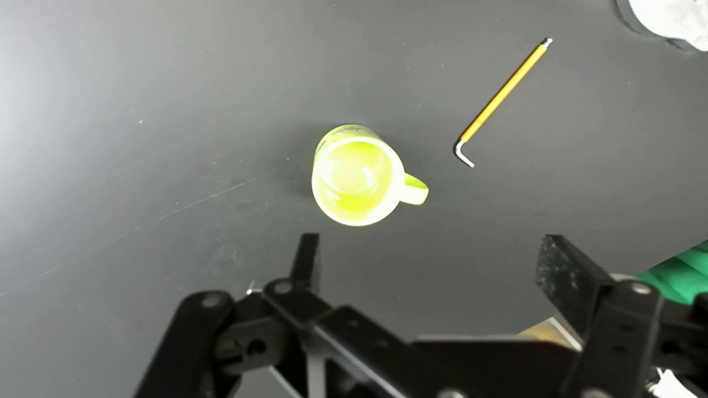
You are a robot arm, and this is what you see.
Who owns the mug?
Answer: Can't tell from the photo.
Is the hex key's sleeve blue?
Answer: No, it's yellow-orange.
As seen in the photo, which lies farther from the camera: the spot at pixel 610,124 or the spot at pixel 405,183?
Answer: The spot at pixel 610,124 is farther.
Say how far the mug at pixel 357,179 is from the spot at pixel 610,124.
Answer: Around 31.5 centimetres, point to point.
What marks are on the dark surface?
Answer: The dark surface has thin, light scratches and a few small specks.
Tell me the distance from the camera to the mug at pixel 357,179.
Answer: About 45.3 centimetres from the camera.
